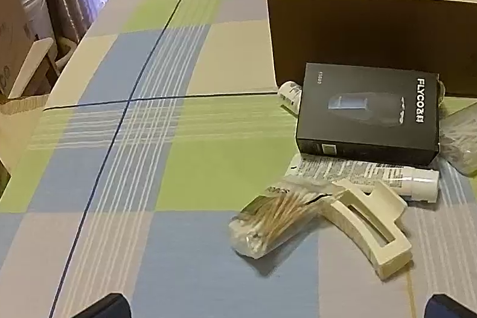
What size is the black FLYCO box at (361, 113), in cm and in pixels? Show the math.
True size ≈ 12.7 cm
Endpoints: (299, 108), (437, 120)
Size in the image = sqrt((437 - 299)^2 + (120 - 108)^2) = 139 px
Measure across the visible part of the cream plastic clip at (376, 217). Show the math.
True size ≈ 5.0 cm
Endpoints: (353, 239), (399, 197)
Size in the image = sqrt((399 - 353)^2 + (239 - 197)^2) = 62 px
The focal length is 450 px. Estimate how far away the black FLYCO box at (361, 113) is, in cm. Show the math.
Depth = focal length * true size / size in the image = 450 * 12.7 / 139 = 41.1 cm
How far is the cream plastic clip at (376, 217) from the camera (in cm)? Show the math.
Depth = focal length * true size / size in the image = 450 * 5.0 / 62 = 36.3 cm
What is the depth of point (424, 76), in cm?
39.7
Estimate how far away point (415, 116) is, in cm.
39.0
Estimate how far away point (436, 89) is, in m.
0.39
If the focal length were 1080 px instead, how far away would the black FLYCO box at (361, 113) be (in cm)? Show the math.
Depth = focal length * true size / size in the image = 1080 * 12.7 / 139 = 98.7 cm
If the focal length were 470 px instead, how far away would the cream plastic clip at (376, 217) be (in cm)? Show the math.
Depth = focal length * true size / size in the image = 470 * 5.0 / 62 = 37.9 cm
